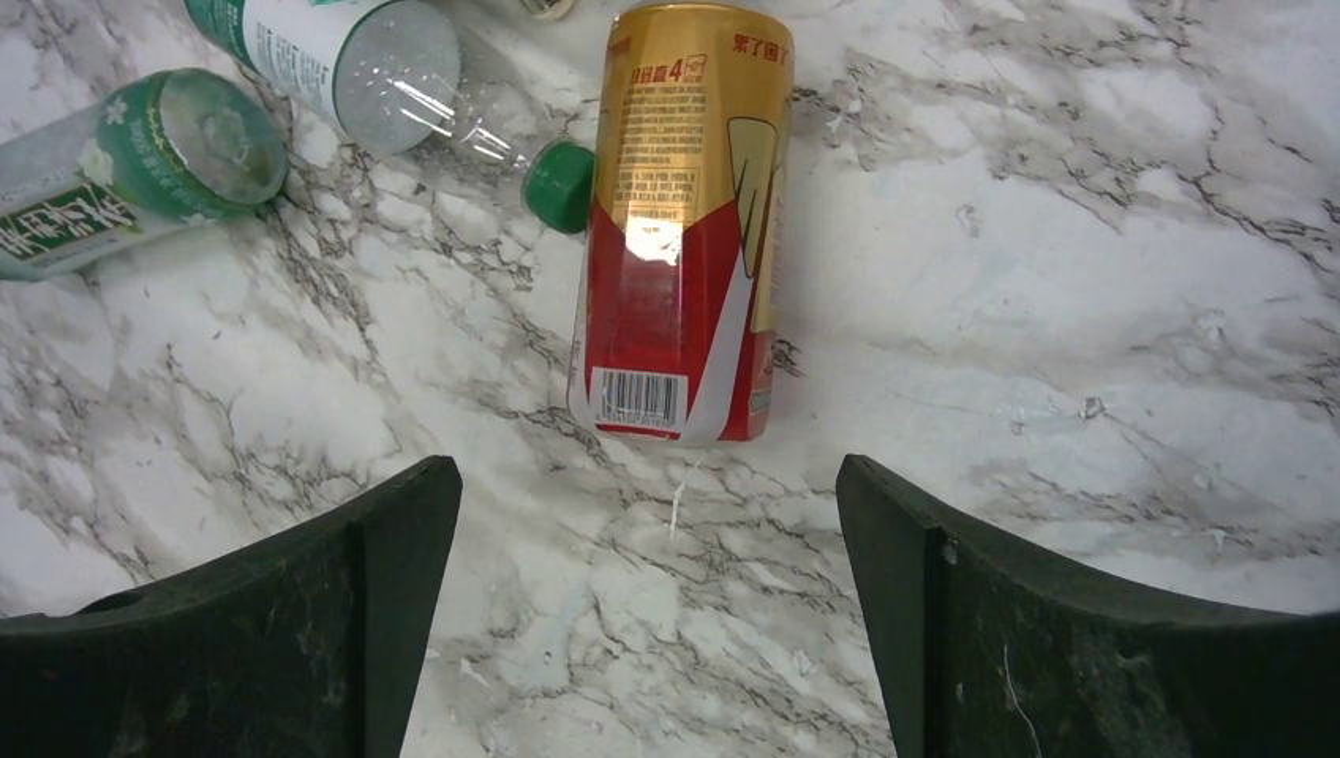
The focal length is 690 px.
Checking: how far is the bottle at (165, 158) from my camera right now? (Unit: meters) ~0.282 m
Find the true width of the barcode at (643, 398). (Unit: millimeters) ~17 mm
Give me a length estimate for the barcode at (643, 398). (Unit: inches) ~1.2 in
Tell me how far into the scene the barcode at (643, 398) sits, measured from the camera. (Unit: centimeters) ~21.7 cm
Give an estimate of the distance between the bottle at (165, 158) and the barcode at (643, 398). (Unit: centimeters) ~23.5 cm
